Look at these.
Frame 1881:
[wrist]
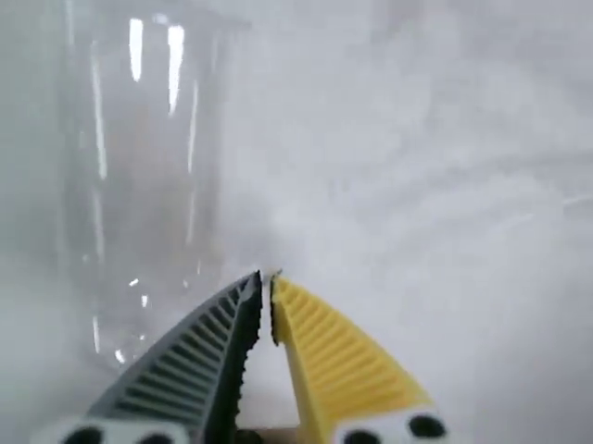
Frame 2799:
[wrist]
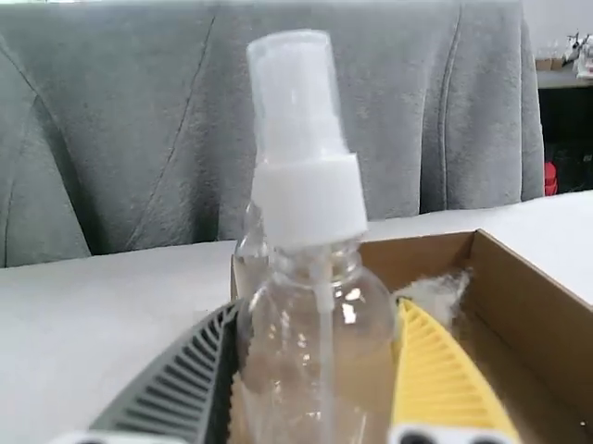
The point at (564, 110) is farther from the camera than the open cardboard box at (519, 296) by 47 inches.
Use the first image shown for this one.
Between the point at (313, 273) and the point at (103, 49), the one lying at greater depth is the point at (313, 273).
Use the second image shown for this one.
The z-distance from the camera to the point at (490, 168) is 16 inches.
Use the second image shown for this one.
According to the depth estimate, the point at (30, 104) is 13 inches from the camera.
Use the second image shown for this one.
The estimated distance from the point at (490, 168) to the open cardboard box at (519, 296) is 8 inches.
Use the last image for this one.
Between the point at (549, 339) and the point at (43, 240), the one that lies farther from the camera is the point at (43, 240).
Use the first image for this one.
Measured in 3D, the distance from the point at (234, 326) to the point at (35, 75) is 4 inches.
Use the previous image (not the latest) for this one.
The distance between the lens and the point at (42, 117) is 5 inches.
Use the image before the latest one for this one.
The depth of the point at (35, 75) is 5 inches.
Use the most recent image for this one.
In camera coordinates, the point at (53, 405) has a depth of 9 inches.
